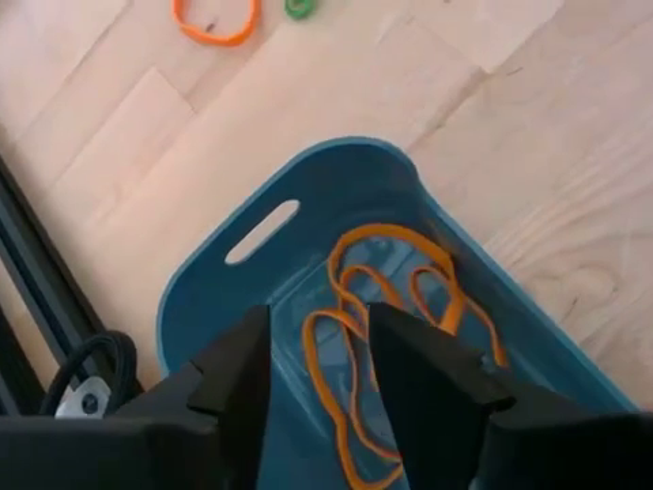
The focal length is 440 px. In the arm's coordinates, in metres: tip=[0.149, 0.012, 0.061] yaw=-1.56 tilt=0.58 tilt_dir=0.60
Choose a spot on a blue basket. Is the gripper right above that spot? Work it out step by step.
Blue basket: pixel (351, 183)
Going straight down, the gripper lands at: (364, 316)
Gap right in the image ~ 0.003 m
Gap up in the image ~ 0.047 m
Image right, in the arm's axes = (cos(yaw), sin(yaw)) = (cos(-1.56), sin(-1.56)) = (0.011, -1.000)
Image up, in the arm's axes = (-sin(yaw), cos(yaw)) = (1.000, 0.011)
Move = gap right * image right + gap up * image up = 0.003 * (0.011, -1.000) + 0.047 * (1.000, 0.011) = (0.047, -0.002) m
Target = tip + move = (0.149, 0.012) + (0.047, -0.002) = (0.196, 0.010) m
Length of the move = sqrt(0.047**2 + (-0.002)**2) = 0.047 m
Lined up (within 0.02 m)? 0.047 >= 0.02, so no
